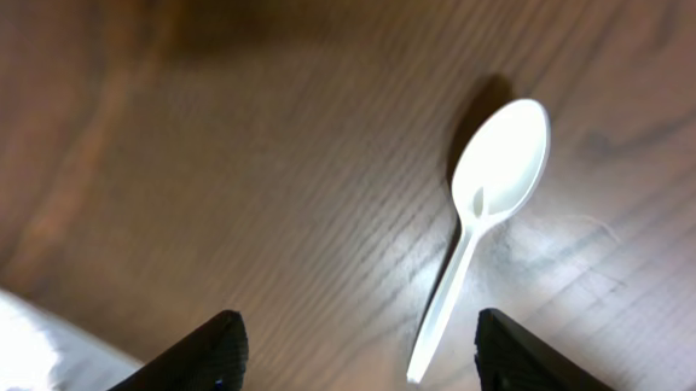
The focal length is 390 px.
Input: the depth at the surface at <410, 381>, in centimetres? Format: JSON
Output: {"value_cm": 23.0}
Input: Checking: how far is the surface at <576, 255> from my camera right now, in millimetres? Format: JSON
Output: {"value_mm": 199}
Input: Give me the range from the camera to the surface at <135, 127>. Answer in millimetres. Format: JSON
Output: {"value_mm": 188}
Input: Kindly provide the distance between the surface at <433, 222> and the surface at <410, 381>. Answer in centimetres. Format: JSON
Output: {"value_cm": 10.3}
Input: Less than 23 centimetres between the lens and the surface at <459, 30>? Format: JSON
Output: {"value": true}
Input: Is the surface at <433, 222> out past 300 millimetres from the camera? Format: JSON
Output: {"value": false}
